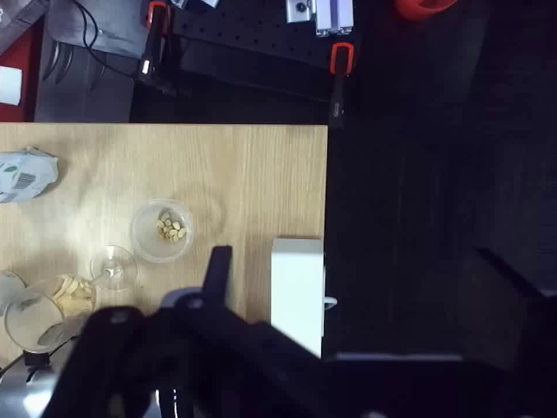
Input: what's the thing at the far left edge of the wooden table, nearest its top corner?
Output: a crumpled, wrapped packet
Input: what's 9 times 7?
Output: 63
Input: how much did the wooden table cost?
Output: can't tell from a photo
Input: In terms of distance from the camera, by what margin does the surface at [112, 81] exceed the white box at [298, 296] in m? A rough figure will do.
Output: 0.6
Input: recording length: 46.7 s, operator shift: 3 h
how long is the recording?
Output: the recording is 46.7 s long.
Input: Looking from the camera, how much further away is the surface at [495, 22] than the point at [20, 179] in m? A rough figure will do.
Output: 0.7
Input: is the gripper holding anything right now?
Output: i can't see it clearly holding anything, since the dark shape at the bottom hides a lot.
